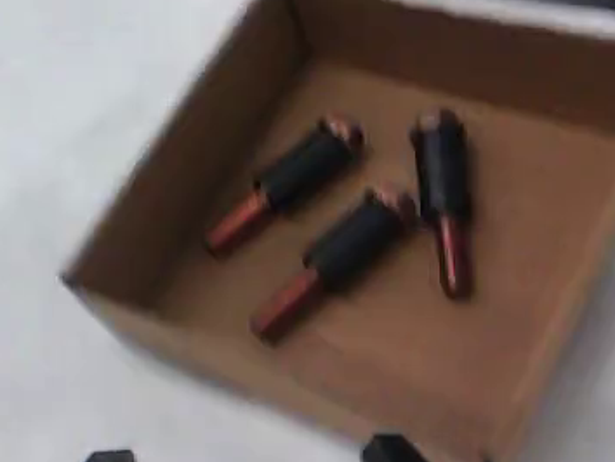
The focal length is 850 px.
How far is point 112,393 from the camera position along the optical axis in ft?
1.209

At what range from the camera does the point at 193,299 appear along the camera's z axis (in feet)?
1.234

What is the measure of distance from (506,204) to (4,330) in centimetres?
24.5

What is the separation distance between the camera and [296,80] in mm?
438

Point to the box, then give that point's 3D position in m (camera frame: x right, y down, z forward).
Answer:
[181,146], at (-0.056, -0.037, 0.377)

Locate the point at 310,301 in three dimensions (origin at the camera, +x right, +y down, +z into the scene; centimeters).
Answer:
(0.1, 2.9, 35.6)

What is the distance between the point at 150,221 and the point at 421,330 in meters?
0.125

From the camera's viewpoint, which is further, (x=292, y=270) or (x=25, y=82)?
(x=25, y=82)

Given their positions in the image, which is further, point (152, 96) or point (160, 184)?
point (152, 96)

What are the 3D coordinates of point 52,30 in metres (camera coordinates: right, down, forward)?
(-0.166, -0.131, 0.553)

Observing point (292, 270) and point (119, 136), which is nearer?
point (292, 270)

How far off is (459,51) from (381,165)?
0.194 ft

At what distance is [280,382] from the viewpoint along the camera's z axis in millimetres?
302

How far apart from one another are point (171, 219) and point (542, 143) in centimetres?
16.6

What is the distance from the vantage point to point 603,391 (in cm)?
30.7

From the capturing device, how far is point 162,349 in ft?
1.159

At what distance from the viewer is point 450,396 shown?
0.323 meters

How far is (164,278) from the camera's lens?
1.260 ft
